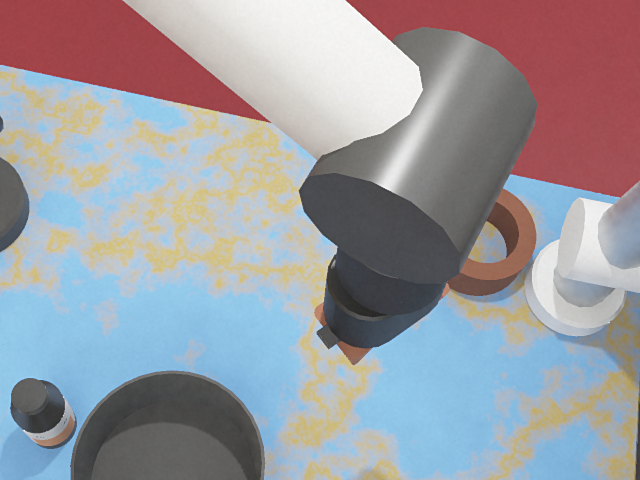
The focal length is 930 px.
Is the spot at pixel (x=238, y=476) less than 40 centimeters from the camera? no
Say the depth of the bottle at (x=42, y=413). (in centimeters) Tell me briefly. 82 centimeters or so.
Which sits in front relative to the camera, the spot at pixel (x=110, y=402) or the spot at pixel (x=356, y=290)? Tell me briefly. The spot at pixel (x=356, y=290).
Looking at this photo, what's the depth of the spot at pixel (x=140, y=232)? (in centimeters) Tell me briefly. Looks like 100 centimeters.
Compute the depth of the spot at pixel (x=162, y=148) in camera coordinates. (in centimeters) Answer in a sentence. It's roughly 105 centimeters from the lens.
